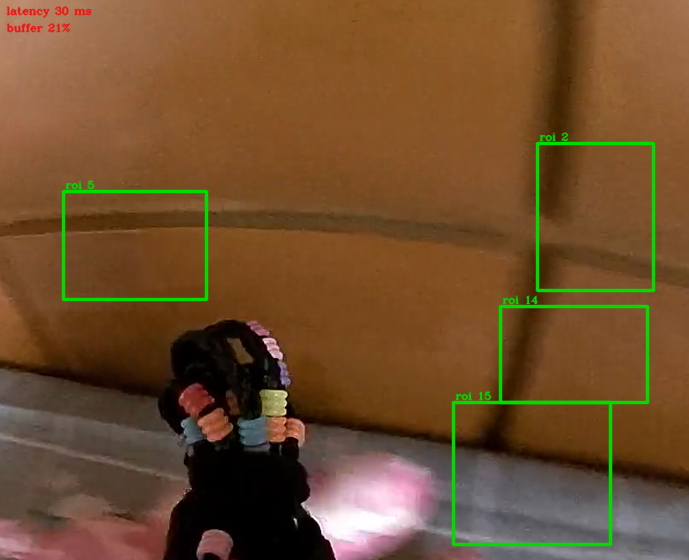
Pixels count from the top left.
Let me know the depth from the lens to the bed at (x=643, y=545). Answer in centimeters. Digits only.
27.5

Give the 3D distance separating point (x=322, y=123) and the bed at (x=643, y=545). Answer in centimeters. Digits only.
31.8

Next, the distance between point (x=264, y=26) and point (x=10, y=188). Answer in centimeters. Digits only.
21.9

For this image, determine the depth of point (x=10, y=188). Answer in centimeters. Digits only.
31.8

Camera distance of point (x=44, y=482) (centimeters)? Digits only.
31.8

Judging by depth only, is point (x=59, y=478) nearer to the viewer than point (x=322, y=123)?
no

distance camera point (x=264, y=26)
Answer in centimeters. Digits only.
23.3

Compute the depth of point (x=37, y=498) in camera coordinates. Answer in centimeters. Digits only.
30.6

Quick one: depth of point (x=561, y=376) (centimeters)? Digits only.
31.3

